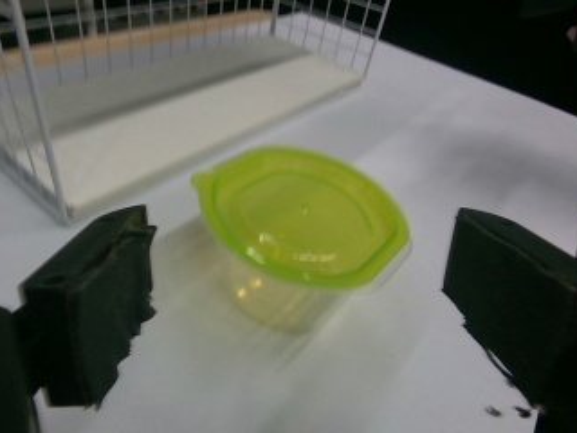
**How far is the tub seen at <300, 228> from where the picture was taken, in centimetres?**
Around 19.6 centimetres.

